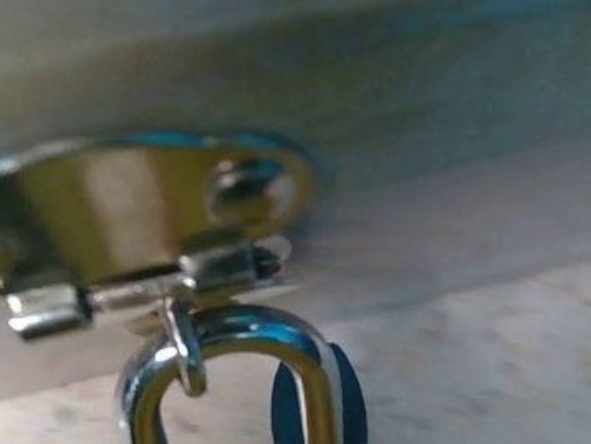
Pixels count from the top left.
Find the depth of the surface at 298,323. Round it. Maybe 7 cm.
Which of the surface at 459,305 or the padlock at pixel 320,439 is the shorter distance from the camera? I'd say the padlock at pixel 320,439.
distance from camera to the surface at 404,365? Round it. I'd say 11 cm.
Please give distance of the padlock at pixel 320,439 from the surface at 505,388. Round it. Around 5 cm.
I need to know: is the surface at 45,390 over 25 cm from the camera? no
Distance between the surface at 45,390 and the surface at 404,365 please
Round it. They're about 6 cm apart.
